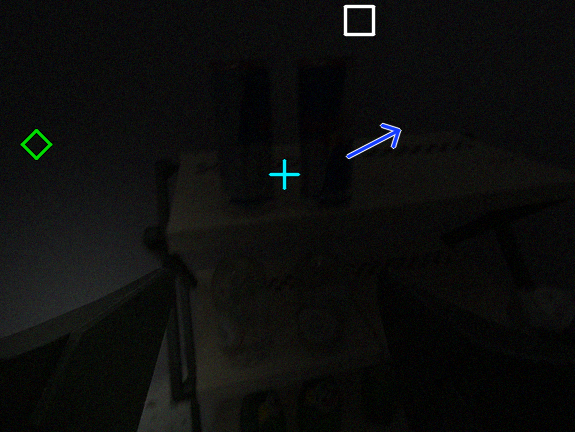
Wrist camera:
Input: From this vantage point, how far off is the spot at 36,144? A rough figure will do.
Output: 578 mm.
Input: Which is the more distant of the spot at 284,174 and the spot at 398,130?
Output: The spot at 398,130.
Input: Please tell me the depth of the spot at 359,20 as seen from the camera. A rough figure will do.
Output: 721 mm.
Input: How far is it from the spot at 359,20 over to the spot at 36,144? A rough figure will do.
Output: 650 mm.
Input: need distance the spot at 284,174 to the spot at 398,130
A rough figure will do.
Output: 478 mm.
